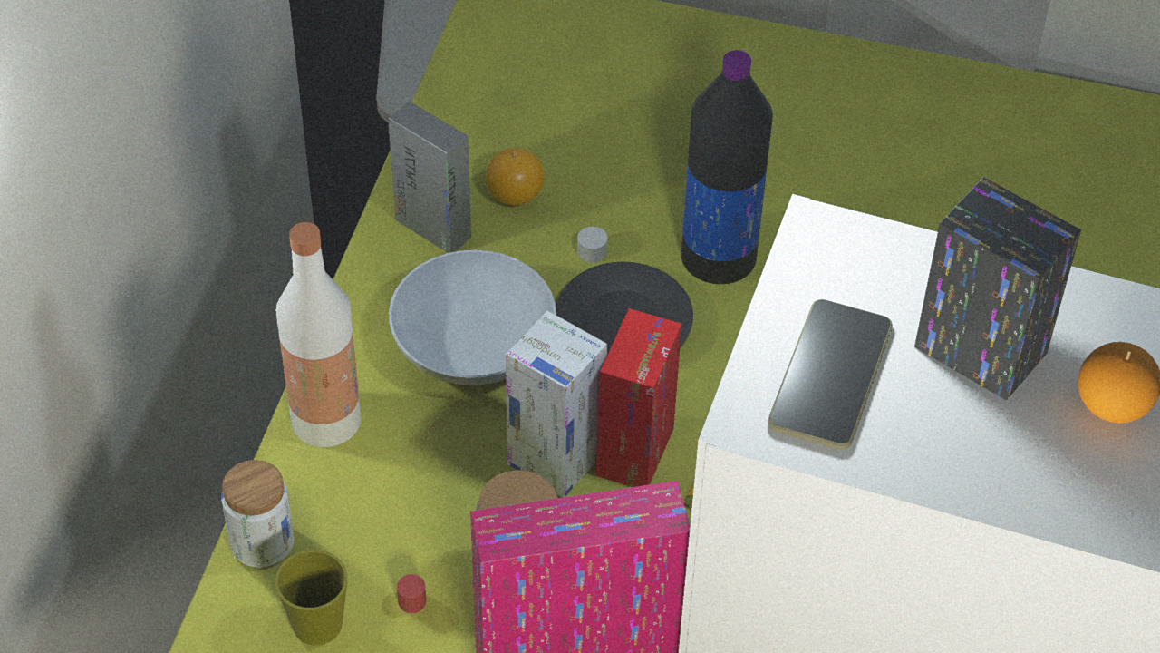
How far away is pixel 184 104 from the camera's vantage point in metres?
2.763

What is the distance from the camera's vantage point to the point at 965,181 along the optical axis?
2.698 meters

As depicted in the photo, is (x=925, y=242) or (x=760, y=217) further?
(x=760, y=217)

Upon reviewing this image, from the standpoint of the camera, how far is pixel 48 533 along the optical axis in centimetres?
261.3

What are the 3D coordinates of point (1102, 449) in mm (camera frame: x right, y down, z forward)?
(437, 103, 1886)

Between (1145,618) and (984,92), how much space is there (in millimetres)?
1078

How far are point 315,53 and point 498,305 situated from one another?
1.689 m

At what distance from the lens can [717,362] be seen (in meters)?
2.515

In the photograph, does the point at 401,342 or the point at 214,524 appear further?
the point at 214,524

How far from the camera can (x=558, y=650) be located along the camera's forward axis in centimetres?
214.3

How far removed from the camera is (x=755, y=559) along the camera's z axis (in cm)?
198.1

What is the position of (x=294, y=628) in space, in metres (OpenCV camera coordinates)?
(-0.285, 0.303, 2.258)

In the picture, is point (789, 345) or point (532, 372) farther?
point (532, 372)

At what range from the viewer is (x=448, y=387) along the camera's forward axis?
8.155ft

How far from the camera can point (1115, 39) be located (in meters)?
2.814

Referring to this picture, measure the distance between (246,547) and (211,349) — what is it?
810mm

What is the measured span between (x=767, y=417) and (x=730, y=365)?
0.206ft
